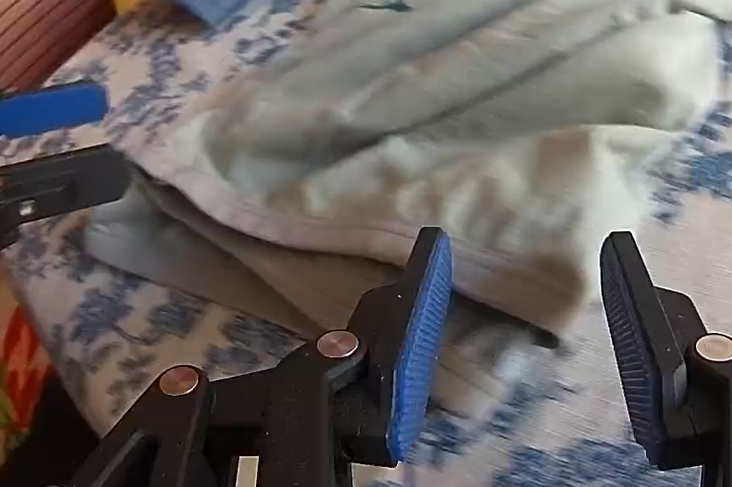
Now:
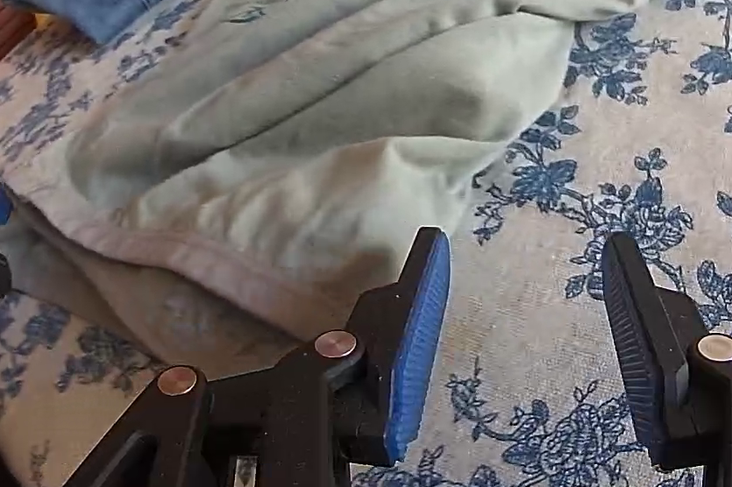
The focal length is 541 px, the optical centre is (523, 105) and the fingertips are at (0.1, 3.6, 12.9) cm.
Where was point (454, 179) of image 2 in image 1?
[634, 166]
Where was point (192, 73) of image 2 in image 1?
[352, 56]
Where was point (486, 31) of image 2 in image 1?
[663, 28]
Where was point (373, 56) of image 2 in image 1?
[560, 47]
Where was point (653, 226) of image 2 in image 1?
out of view
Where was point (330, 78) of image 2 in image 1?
[519, 66]
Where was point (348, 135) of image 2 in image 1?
[533, 122]
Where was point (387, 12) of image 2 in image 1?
[565, 5]
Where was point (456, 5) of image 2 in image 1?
[634, 2]
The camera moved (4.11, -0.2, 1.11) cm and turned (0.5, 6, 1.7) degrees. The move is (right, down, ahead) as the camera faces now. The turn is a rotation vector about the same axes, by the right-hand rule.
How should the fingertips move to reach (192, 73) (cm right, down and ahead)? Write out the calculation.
In image 1: (352, 56)
Lens distortion: too large to triangulate
Estimated depth: about 17.6 cm
Right of the camera: about -12.5 cm
Down from the camera: about -1.2 cm
Offset = (right, down, depth) - fingertips = (-12.5, -1.2, 17.6) - (0.1, 3.6, 12.9) = (-12.6, -4.8, 4.7) cm
Between the fingers? no
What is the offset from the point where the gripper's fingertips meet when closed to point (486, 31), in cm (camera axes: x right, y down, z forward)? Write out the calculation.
In image 1: (663, 28)
Lens distortion: small
With the camera's turn undone = (663, 28) rotated by (-0.5, -6, -1.7) degrees = (602, 31)
Disparity in x = 602 - 486 = 116 px
Pixels from centre = 602 - 523 = 79 px
Depth = (focal length * move right - pixels from centre * move ahead) / disparity = (541 * 4.11 - 79 * 1.11) / 116 = (2223.51 - 87.69) / 116 = 2135.82 / 116 = 18.4 cm
Right of the camera = (x - centre x) * depth / focal length = (486 - 523) * 18.4 / 541 = -1.3 cm
Down from the camera = (y - centre y) * depth / focal length = (31 - 105) * 18.4 / 541 = -2.5 cm
Offset = (right, down, depth) - fingertips = (-1.3, -2.5, 18.4) - (0.1, 3.6, 12.9) = (-1.4, -6.1, 5.5) cm
Between the fingers? no
